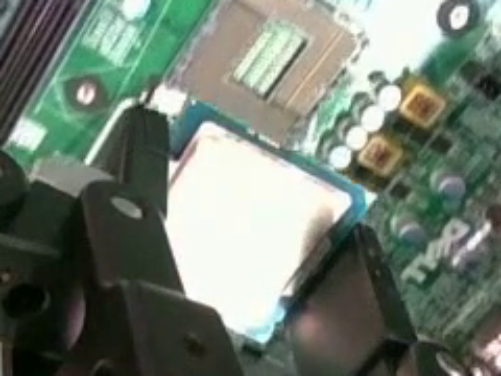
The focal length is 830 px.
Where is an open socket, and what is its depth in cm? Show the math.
Pixel: (268, 40)
Edge pixels: (212, 16), (322, 95)
Span in pixels = sqrt((322 - 212)^2 + (95 - 16)^2) = 135 px
Actual span: about 3.9 cm
Depth = focal length * actual span / span in pixels = 830 * 3.9 / 135 = 24.0 cm
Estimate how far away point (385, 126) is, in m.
0.243
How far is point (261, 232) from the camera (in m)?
0.149
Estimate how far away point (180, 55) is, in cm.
23.2
